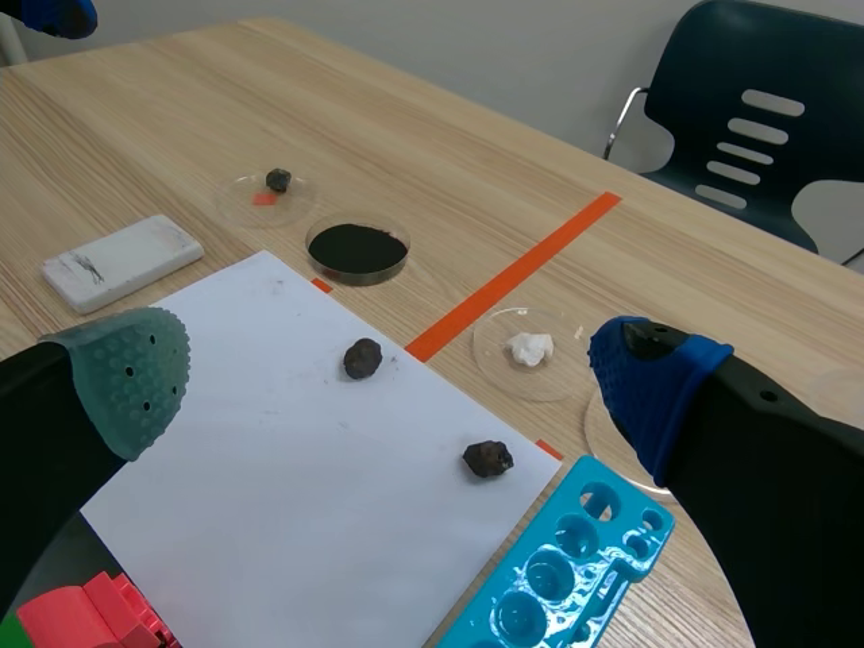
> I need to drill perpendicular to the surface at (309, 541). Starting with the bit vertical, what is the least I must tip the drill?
about 0°
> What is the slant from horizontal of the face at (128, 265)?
about 2°
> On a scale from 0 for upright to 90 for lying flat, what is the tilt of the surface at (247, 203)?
about 89°
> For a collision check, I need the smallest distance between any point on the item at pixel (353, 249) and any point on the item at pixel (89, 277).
about 0.082 meters
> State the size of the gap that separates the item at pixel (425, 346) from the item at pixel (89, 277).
about 0.185 meters
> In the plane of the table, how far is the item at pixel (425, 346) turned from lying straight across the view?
about 49°
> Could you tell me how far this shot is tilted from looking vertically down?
about 44°
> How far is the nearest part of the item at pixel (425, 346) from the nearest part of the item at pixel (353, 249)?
about 0.060 meters
